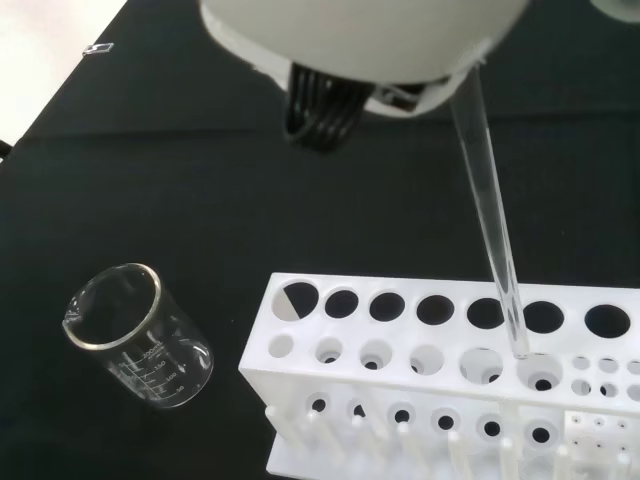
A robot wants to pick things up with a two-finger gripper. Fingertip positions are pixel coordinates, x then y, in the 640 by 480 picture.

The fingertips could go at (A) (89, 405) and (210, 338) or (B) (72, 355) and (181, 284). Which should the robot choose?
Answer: B

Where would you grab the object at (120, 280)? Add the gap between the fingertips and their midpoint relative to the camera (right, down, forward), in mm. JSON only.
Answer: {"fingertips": [[79, 369], [180, 283]], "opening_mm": 90, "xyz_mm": [-137, 61, 440]}

